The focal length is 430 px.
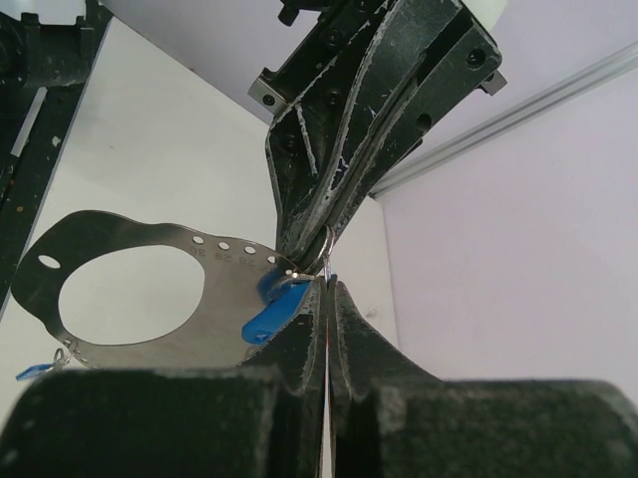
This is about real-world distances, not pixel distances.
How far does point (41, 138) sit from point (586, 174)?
86.4 centimetres

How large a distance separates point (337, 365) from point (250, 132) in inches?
30.29

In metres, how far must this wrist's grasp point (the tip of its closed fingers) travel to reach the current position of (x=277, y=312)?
0.022

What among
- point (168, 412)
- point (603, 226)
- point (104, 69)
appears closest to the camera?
point (168, 412)

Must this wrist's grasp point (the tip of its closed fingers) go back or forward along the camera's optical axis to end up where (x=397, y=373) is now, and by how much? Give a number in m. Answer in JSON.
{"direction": "back", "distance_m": 0.077}

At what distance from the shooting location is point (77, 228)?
0.519 ft

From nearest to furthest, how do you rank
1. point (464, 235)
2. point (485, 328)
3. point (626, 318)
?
point (626, 318) → point (485, 328) → point (464, 235)

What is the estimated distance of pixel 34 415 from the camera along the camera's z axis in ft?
0.104

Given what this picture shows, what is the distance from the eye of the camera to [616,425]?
0.030 metres

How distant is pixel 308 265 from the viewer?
0.530ft

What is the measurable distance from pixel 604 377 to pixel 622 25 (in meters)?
0.616

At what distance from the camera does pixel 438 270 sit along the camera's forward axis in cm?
92.4

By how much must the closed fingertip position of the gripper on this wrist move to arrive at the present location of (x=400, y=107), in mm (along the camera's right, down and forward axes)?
(30, -70, 23)

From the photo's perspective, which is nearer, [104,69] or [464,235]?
[104,69]

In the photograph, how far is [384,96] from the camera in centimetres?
16.8

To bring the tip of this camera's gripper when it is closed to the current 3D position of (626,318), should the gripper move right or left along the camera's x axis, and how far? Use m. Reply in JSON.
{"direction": "right", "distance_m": 0.482}

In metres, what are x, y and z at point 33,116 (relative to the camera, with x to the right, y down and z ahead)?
(-0.334, -0.144, 0.509)

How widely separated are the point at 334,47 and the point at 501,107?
83.9cm

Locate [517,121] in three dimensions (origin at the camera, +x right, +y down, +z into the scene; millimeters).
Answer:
(429, -252, 908)

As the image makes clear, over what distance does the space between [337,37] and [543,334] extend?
71.3 cm

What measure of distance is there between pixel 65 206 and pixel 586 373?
0.780 meters

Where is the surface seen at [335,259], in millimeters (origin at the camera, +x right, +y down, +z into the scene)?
(34, 41, 860)

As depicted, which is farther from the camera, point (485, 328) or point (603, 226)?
point (485, 328)

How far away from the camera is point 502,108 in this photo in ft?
2.980

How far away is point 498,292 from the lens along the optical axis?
81.4 centimetres

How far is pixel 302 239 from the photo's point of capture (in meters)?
0.162

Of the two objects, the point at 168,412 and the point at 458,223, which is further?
the point at 458,223
